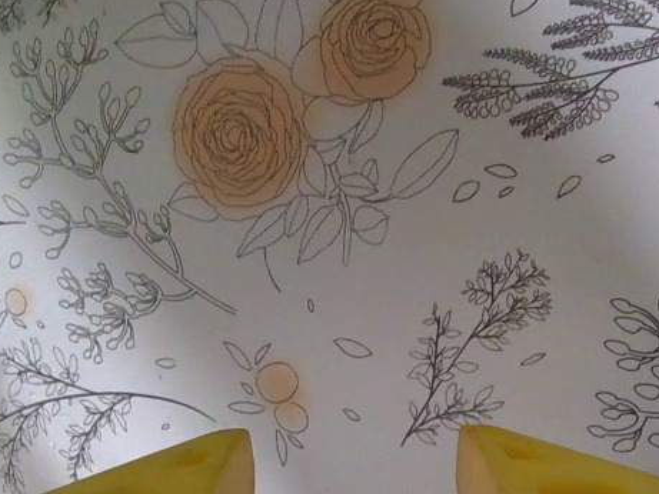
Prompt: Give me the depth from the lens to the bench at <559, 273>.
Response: The distance from the camera to the bench at <559, 273> is 11.8 cm.

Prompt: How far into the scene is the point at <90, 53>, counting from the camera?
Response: Measured from the camera, the point at <90, 53> is 15.6 cm away.

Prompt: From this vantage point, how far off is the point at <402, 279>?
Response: Relative to the camera, the point at <402, 279> sits at a depth of 13.1 cm.

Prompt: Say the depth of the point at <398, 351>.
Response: From where the picture was taken, the point at <398, 351> is about 13.4 cm away.

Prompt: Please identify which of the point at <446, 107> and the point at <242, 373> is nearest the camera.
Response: Between the point at <446, 107> and the point at <242, 373>, the one that comes first in depth is the point at <446, 107>.

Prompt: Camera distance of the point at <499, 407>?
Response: The camera is separated from the point at <499, 407> by 12.7 cm.

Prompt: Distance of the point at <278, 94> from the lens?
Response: From where the picture was taken, the point at <278, 94> is about 13.7 cm away.

